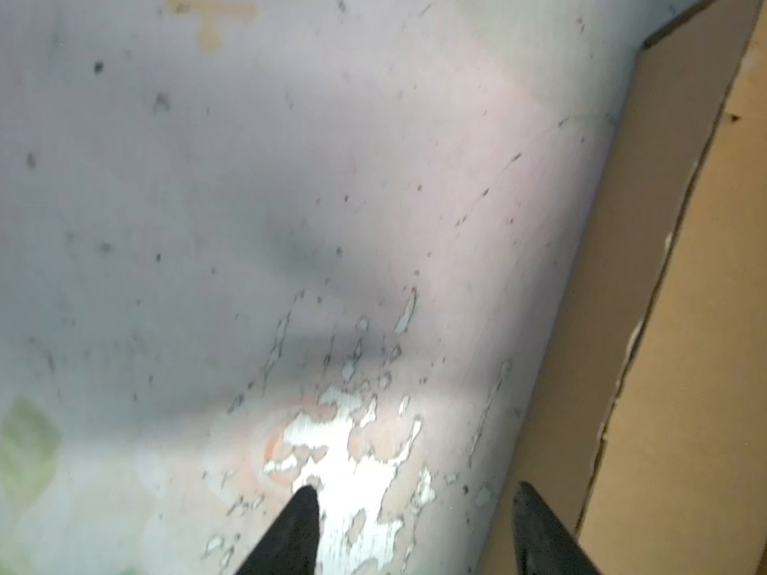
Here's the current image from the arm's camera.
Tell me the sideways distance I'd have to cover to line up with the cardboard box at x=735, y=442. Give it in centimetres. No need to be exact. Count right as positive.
+15

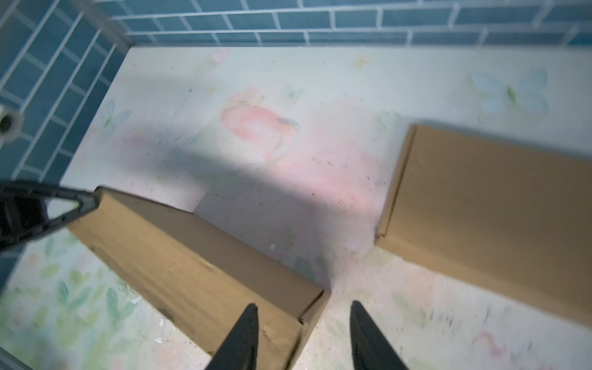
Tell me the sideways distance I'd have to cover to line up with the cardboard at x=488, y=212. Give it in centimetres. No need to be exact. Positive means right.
+23

